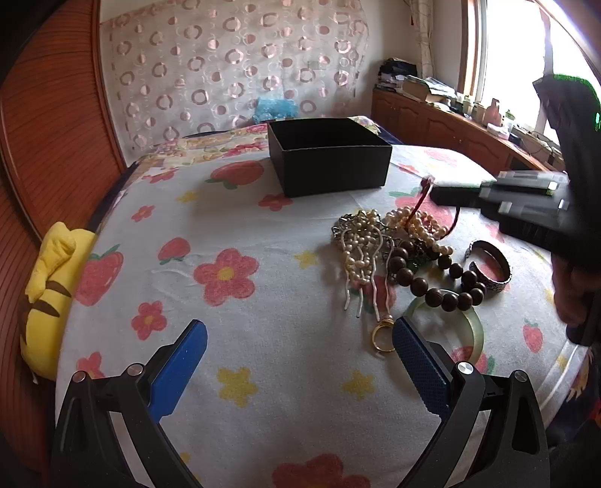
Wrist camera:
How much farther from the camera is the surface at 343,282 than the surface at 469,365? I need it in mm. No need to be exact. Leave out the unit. 113
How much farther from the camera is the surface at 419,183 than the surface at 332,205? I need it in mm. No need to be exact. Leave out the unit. 42
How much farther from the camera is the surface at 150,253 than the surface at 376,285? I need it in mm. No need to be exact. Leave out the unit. 26
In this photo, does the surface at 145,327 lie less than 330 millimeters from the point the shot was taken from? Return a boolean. true
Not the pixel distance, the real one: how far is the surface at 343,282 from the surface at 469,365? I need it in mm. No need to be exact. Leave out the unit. 119
